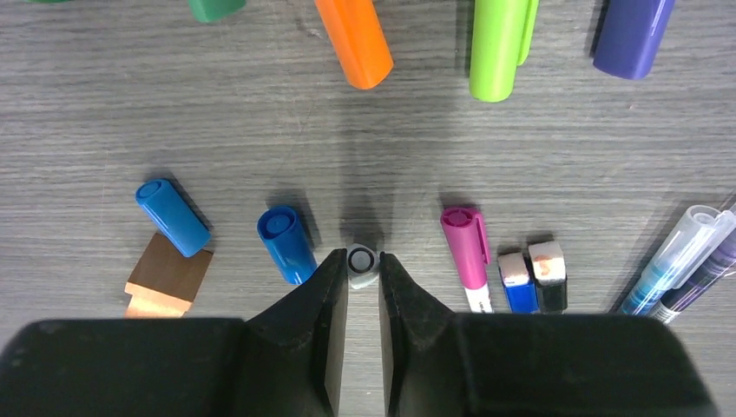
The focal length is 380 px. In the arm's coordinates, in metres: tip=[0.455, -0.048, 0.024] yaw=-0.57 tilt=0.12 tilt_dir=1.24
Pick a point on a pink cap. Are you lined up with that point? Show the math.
Pink cap: at (463, 226)
Spot straight below the gripper: (361, 255)
Error right in the image ≈ 0.035 m
Error up in the image ≈ 0.024 m
Image right, in the arm's axes = (cos(yaw), sin(yaw)) = (cos(-0.57), sin(-0.57)) = (0.842, -0.540)
Image up, in the arm's axes = (-sin(yaw), cos(yaw)) = (0.540, 0.842)
Move = error right × image right + error up × image up = 0.035 × (0.842, -0.540) + 0.024 × (0.540, 0.842) = (0.042, 0.001) m
Goal = tip + move = (0.455, -0.048) + (0.042, 0.001) = (0.497, -0.047) m
Distance to move = √(0.042² + 0.001²) = 0.042 m
Lined up (within 0.02 m)? 0.042 ≥ 0.02, so no
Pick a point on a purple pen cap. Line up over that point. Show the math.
Purple pen cap: at (634, 23)
Spot straight below the gripper: (361, 255)
Error right in the image ≈ 0.062 m
Error up in the image ≈ 0.089 m
Image right, in the arm's axes = (cos(yaw), sin(yaw)) = (cos(-0.57), sin(-0.57)) = (0.842, -0.540)
Image up, in the arm's axes = (-sin(yaw), cos(yaw)) = (0.540, 0.842)
Move = error right × image right + error up × image up = 0.062 × (0.842, -0.540) + 0.089 × (0.540, 0.842) = (0.100, 0.041) m
Goal = tip + move = (0.455, -0.048) + (0.100, 0.041) = (0.555, -0.007) m
Distance to move = √(0.100² + 0.041²) = 0.108 m
Lined up before the move (within 0.02 m)? 0.108 ≥ 0.02, so no
